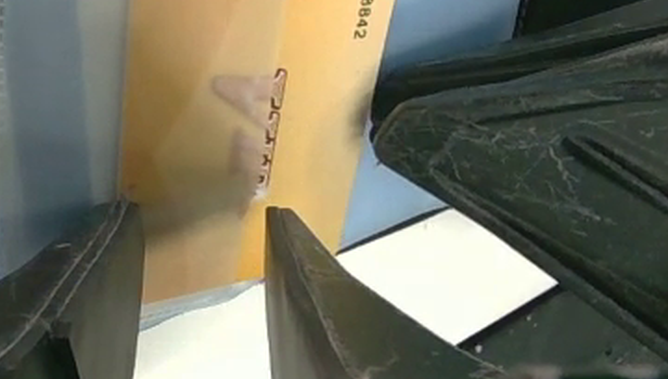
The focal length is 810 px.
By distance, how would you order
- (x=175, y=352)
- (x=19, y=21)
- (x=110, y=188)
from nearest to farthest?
(x=19, y=21) < (x=110, y=188) < (x=175, y=352)

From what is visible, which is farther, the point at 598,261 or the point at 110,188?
the point at 598,261

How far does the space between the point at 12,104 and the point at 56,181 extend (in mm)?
18

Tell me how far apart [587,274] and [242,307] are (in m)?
0.078

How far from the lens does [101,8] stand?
0.400ft

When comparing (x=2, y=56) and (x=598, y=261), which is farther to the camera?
(x=598, y=261)

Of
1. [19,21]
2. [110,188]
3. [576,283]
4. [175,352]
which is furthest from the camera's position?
[175,352]

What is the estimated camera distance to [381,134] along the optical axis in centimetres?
16.2

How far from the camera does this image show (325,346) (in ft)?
0.272

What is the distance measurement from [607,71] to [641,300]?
0.046m

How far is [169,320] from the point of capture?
0.183m

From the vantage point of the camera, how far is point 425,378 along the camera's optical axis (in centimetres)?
7.3

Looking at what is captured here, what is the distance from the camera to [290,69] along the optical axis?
0.150 meters

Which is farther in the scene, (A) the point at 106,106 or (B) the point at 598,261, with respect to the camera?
(B) the point at 598,261

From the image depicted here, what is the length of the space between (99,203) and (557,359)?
233 mm

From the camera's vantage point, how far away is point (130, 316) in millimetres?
137

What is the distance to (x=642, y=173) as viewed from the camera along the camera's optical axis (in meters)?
0.159

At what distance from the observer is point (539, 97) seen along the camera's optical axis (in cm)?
15.4

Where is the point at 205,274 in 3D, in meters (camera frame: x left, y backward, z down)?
(0.027, -0.167, 0.017)

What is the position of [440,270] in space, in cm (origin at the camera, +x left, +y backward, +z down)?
(-3.0, -24.3, 2.3)

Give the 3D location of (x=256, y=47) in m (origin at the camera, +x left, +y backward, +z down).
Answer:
(0.014, -0.144, -0.026)

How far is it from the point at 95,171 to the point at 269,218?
0.032 m

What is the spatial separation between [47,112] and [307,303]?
0.192 feet
